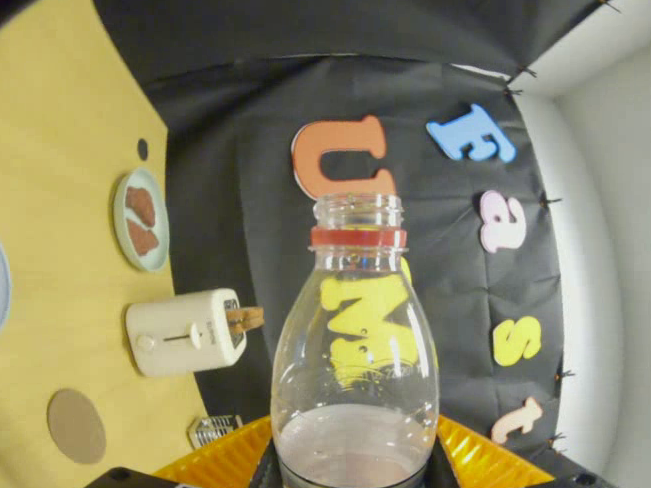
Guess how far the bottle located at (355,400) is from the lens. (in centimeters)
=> It's about 8.7 centimeters away.
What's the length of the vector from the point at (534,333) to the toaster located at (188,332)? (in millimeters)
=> 1226 millimeters
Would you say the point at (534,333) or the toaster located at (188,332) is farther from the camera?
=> The point at (534,333) is further.
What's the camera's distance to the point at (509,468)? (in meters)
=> I'd say 0.069 meters.
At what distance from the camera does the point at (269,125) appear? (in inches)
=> Its depth is about 35.3 inches.
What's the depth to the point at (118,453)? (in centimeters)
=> Around 25.5 centimeters.
